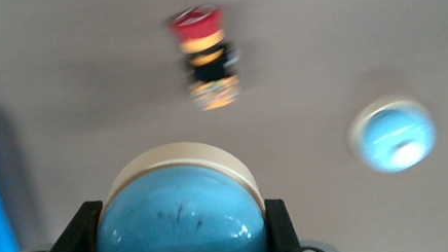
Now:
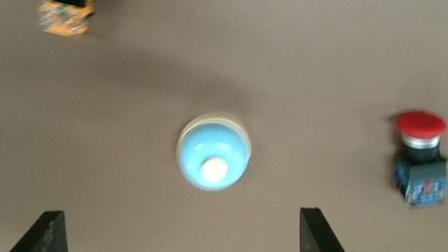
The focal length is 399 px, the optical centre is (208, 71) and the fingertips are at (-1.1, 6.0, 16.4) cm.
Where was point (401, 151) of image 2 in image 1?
out of view
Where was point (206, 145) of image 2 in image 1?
[387, 137]
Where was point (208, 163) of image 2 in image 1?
[401, 150]
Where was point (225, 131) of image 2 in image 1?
[397, 115]
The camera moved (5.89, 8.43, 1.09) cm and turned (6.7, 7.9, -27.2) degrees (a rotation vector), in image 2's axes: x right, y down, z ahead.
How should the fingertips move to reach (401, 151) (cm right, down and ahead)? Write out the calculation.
Same point in image 1: out of view, so can't triangulate
Estimated depth ≈ 35.9 cm
Right of the camera ≈ 17.5 cm
Down from the camera ≈ 7.3 cm
Offset = (right, down, depth) − fingertips = (17.5, 7.3, 35.9) − (-1.1, 6.0, 16.4) = (18.6, 1.3, 19.5) cm
Between the fingers? no
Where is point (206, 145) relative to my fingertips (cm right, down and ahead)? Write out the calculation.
Same point in image 1: (387, 137)
Lens distortion: small
Without the rotation = (387, 137) rotated by (-6.7, -7.9, 27.2) degrees = (272, 243)
Disparity in y = 243 − 145 = 98 px
Pixels from centre = 243 − 71 = 172 px
Depth = (focal length × move down − pixels from centre × move ahead) ÷ disparity = (399 × 8.43 − 172 × 1.09) ÷ 98 = (3363.57 − 187.48) ÷ 98 = 3176.09 ÷ 98 = 32.4 cm
Right of the camera = (x − centre x) × depth ÷ focal length = (206 − 208) × 32.4 ÷ 399 = -0.2 cm
Down from the camera = (y − centre y) × depth ÷ focal length = (145 − 71) × 32.4 ÷ 399 = 6.0 cm
Offset = (right, down, depth) − fingertips = (-0.2, 6.0, 32.4) − (-1.1, 6.0, 16.4) = (0.9, 0.0, 16.0) cm
Between the fingers? no
